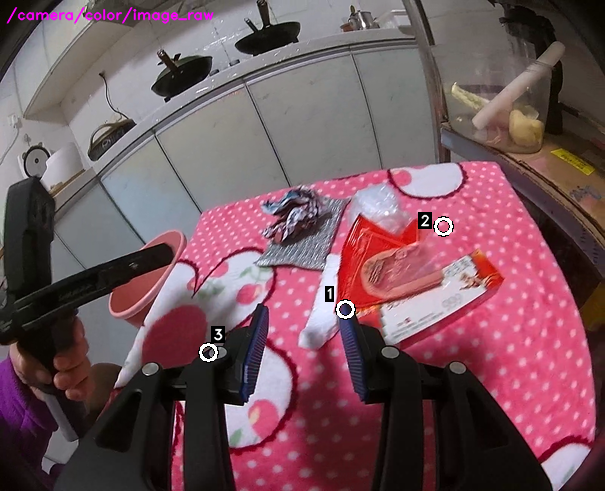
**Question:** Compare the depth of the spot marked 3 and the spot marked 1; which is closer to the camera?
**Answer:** the spot marked 3

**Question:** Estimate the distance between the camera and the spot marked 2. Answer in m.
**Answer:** 0.223 m

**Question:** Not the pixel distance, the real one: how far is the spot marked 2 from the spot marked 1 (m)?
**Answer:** 0.181 m

